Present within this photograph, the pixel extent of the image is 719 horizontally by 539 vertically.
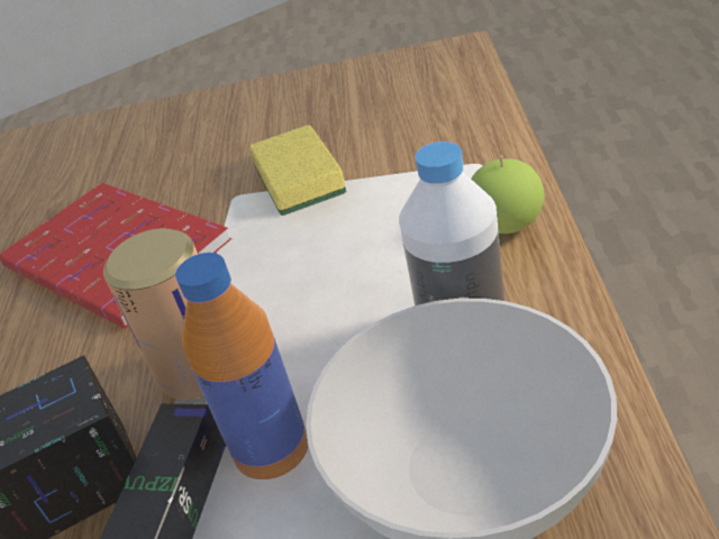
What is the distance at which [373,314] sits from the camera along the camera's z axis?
66.3 cm

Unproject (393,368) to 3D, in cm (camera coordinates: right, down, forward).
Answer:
(2.4, 6.9, 56.8)

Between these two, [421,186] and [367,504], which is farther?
[421,186]

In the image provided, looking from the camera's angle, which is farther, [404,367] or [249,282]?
[249,282]

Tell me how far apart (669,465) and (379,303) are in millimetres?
255

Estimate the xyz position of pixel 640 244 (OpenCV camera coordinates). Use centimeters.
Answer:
(66.9, -6.0, 197.2)

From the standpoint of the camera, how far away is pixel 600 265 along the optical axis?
6.366 ft

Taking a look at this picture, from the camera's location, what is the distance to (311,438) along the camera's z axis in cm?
49.0

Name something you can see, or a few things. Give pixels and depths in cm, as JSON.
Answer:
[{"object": "box", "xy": [17, 463], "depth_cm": 50.7}, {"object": "bottle", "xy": [239, 371], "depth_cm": 49.0}, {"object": "bowl", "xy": [462, 421], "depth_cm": 55.9}, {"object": "book", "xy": [90, 239], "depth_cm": 80.1}]

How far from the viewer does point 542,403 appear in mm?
542

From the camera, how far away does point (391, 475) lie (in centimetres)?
53.2

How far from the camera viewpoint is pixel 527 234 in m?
0.709

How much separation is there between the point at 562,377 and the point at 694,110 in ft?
6.814

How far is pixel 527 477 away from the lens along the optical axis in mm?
515

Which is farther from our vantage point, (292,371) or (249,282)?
(249,282)

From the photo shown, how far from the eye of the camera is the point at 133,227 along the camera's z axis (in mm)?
804

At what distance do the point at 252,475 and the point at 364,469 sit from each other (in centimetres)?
8.3

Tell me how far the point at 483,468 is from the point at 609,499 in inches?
3.04
